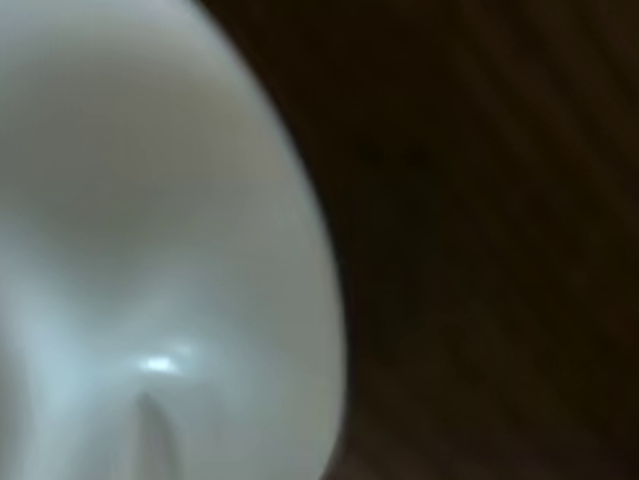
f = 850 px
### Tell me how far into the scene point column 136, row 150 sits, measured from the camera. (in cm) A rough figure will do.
7

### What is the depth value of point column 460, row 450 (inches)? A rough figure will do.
3

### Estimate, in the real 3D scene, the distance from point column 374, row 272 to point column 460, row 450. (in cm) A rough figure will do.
2

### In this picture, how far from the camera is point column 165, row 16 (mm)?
65

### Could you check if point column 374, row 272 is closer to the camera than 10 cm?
Yep

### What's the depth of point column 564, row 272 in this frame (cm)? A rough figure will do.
8

